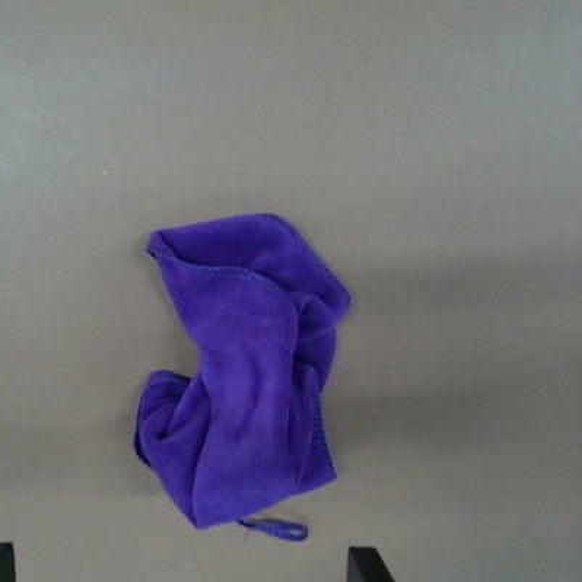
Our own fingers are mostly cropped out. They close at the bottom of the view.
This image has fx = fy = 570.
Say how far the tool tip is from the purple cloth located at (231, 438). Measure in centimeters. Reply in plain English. approx 13.5 cm
